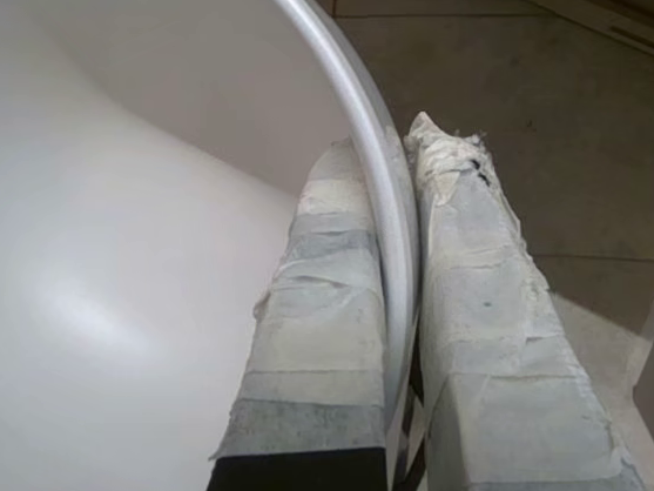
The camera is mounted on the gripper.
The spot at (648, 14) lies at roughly 90.6 cm from the camera.
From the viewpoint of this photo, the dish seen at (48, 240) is 17.2 cm away.
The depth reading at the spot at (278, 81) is 14.5 cm.
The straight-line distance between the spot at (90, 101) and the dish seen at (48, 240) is 3.3 cm.
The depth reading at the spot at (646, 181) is 102.6 cm.
